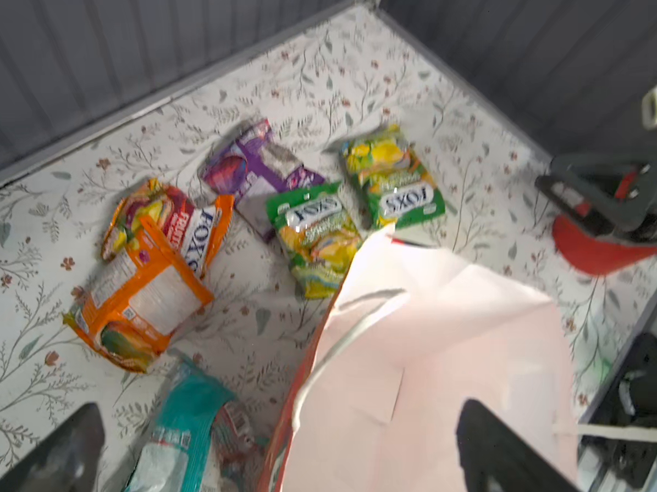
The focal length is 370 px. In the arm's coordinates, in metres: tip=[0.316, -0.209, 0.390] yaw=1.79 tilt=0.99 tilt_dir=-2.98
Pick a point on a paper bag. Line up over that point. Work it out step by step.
Paper bag: pixel (375, 446)
Where the gripper would land: (244, 436)
Offset right in the picture ≈ 0.155 m
Offset up in the picture ≈ -0.010 m
Picture right, in the arm's axes = (cos(yaw), sin(yaw)) = (cos(1.79), sin(1.79)) = (-0.217, 0.976)
Picture up, in the arm's axes = (-sin(yaw), cos(yaw)) = (-0.976, -0.217)
Move = offset right × picture right + offset up × picture up = 0.155 × (-0.217, 0.976) + (-0.010) × (-0.976, -0.217) = (-0.024, 0.153) m
Goal = tip + move = (0.316, -0.209) + (-0.024, 0.153) = (0.292, -0.056) m
Distance to move = √((-0.024)² + 0.153²) = 0.155 m
Lined up already (within 0.02 m)? 0.155 ≥ 0.02, so no
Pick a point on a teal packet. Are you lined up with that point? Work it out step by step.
Teal packet: pixel (185, 491)
Where the gripper would land: (244, 436)
Offset right in the picture ≈ -0.054 m
Offset up in the picture ≈ -0.042 m
Picture right, in the arm's axes = (cos(yaw), sin(yaw)) = (cos(1.79), sin(1.79)) = (-0.217, 0.976)
Picture up, in the arm's axes = (-sin(yaw), cos(yaw)) = (-0.976, -0.217)
Move = offset right × picture right + offset up × picture up = -0.054 × (-0.217, 0.976) + (-0.042) × (-0.976, -0.217) = (0.053, -0.044) m
Goal = tip + move = (0.316, -0.209) + (0.053, -0.044) = (0.369, -0.253) m
Distance to move = √(0.053² + (-0.044)²) = 0.069 m
Lined up (within 0.02 m)? 0.069 ≥ 0.02, so no
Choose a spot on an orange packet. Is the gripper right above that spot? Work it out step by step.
Orange packet: pixel (144, 295)
Where the gripper would land: (244, 436)
Offset right in the picture ≈ -0.117 m
Offset up in the picture ≈ 0.128 m
Picture right, in the arm's axes = (cos(yaw), sin(yaw)) = (cos(1.79), sin(1.79)) = (-0.217, 0.976)
Picture up, in the arm's axes = (-sin(yaw), cos(yaw)) = (-0.976, -0.217)
Move = offset right × picture right + offset up × picture up = -0.117 × (-0.217, 0.976) + 0.128 × (-0.976, -0.217) = (-0.100, -0.142) m
Goal = tip + move = (0.316, -0.209) + (-0.100, -0.142) = (0.216, -0.351) m
Distance to move = √((-0.100)² + (-0.142)²) = 0.174 m
Lined up (within 0.02 m)? 0.174 ≥ 0.02, so no
